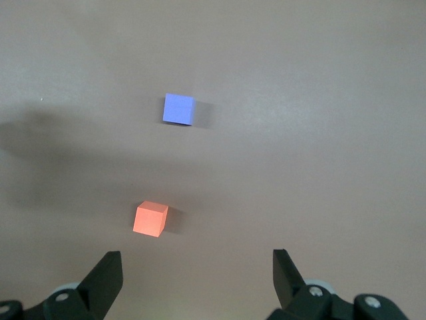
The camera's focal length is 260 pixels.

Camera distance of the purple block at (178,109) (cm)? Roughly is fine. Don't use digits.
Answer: Fifty-six centimetres
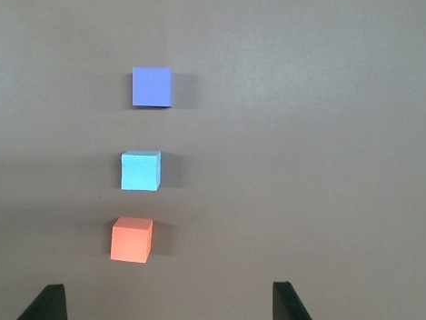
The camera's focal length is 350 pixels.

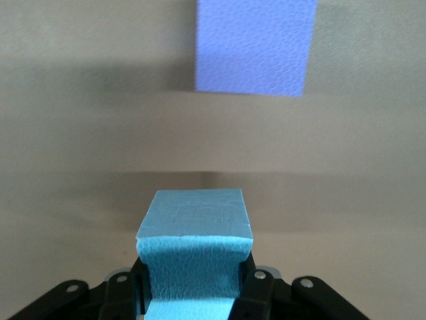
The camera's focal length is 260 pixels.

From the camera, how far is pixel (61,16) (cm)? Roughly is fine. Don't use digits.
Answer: Seventeen centimetres
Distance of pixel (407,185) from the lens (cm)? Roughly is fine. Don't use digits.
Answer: Twenty-one centimetres
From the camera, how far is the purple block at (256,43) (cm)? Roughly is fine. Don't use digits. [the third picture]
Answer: Twelve centimetres
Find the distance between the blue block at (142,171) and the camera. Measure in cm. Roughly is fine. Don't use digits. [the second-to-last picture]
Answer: Fifty-seven centimetres
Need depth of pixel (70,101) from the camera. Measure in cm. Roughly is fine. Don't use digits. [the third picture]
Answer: Nineteen centimetres
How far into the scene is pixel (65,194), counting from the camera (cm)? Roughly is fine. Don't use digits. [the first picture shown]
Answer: Sixty-six centimetres
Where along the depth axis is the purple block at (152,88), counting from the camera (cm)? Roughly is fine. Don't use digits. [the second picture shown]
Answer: Fifty-five centimetres
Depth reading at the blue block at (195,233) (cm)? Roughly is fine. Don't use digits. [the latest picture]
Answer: Thirteen centimetres
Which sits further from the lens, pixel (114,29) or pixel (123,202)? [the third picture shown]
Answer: Pixel (123,202)
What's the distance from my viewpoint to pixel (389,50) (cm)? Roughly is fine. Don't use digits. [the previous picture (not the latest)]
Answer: Sixty-one centimetres
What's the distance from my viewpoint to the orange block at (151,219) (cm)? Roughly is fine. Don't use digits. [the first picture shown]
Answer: Sixty centimetres
